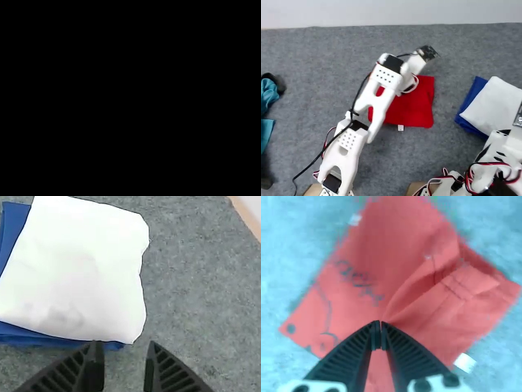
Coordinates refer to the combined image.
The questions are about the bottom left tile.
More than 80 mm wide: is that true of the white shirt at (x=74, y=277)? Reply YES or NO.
YES

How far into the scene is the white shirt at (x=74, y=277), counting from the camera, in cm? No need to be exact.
30 cm

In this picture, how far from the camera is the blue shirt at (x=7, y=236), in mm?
310 mm

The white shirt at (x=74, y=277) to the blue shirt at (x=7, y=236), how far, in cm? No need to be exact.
8 cm

